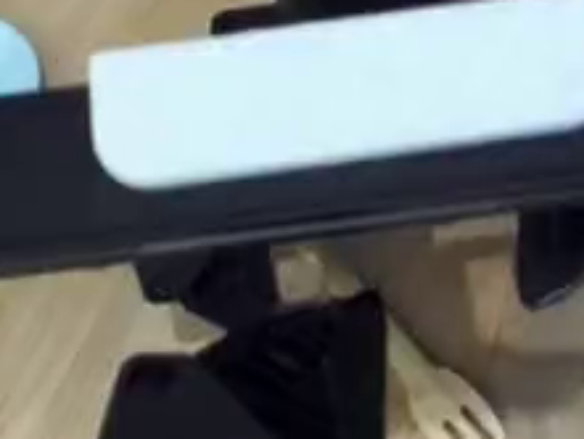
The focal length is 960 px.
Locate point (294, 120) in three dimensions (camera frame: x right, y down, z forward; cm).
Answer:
(0.1, -1.5, 14.5)

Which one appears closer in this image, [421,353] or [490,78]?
[490,78]

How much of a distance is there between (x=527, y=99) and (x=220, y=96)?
46mm

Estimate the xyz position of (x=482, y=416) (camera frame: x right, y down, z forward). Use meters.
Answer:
(0.071, 0.074, 0.352)

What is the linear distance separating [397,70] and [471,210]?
0.085 ft

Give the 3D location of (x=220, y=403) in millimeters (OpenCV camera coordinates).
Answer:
(-10, 25, 134)

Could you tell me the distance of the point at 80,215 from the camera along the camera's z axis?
0.492ft

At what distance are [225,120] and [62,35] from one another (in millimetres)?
329

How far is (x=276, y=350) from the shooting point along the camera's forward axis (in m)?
0.149

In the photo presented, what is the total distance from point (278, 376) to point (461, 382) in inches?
9.00

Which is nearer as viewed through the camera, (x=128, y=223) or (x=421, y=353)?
(x=128, y=223)

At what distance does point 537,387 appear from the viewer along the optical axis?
357 mm

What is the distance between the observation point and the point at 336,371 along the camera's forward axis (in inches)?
5.67

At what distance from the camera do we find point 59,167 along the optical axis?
152mm

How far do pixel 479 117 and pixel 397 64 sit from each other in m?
0.015

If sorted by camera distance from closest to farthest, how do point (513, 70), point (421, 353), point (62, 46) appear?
point (513, 70) → point (421, 353) → point (62, 46)

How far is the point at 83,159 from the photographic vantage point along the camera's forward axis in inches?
5.97

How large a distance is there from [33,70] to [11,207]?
29.9 centimetres

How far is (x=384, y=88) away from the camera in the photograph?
145 millimetres

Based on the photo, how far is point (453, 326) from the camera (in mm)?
371

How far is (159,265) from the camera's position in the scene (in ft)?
1.033

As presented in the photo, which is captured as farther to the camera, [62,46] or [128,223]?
[62,46]

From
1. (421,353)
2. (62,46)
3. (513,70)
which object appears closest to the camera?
(513,70)
